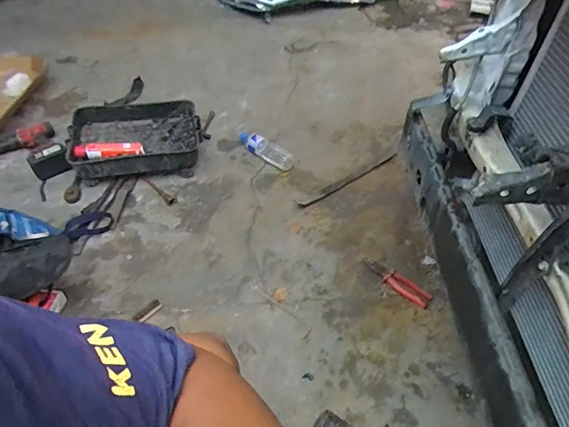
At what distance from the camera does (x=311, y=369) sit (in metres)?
0.99

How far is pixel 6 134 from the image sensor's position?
1484 mm

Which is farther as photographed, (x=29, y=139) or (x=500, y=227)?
(x=29, y=139)

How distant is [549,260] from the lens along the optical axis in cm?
60.1

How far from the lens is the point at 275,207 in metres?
1.32

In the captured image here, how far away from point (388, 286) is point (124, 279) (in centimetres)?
68.0

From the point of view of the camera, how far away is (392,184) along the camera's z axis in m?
1.40

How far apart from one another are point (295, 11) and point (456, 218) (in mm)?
1822

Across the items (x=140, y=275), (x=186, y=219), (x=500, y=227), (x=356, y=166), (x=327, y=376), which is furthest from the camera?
(x=356, y=166)

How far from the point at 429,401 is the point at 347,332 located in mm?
225

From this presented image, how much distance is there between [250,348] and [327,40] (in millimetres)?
1599

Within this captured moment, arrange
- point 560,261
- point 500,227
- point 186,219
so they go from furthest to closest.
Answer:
point 186,219 > point 500,227 > point 560,261

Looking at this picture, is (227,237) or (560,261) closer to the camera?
(560,261)

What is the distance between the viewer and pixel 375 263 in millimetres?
1169

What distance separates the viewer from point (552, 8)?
69.8 centimetres

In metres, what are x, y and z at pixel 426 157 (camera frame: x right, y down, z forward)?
(0.288, -0.112, 0.885)

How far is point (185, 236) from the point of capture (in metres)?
1.25

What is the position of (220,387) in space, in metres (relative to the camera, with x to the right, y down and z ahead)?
(-0.049, 0.133, 0.336)

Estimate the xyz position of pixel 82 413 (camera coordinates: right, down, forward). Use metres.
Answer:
(-0.119, 0.117, 0.257)

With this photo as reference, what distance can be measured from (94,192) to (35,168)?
20.2cm

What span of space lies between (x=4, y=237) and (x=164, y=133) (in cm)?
60.0

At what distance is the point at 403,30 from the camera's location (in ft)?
7.24
